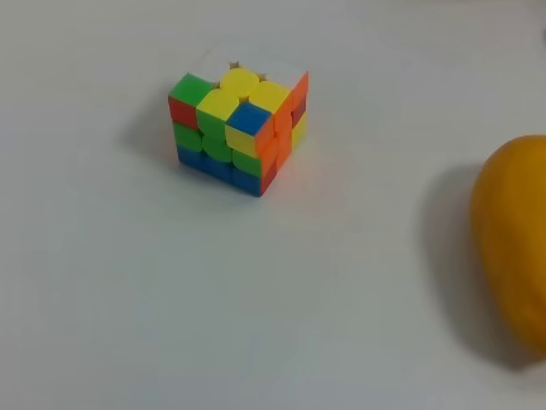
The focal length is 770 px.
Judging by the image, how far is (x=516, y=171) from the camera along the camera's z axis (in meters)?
0.281

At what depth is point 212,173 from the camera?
12.55 inches

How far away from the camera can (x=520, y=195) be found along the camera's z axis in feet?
0.901

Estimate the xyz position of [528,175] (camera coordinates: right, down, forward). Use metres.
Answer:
(0.090, -0.010, 0.277)

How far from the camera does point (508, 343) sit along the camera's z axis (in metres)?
0.294

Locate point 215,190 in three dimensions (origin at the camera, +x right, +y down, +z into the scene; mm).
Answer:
(-24, -6, 319)

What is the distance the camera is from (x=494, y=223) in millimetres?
279

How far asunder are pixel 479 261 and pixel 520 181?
0.145 feet

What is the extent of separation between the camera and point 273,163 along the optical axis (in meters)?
0.310

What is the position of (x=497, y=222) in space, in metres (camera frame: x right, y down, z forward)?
(0.080, 0.006, 0.279)

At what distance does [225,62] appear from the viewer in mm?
295

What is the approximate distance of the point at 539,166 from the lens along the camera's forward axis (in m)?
0.278

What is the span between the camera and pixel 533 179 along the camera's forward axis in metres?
0.276
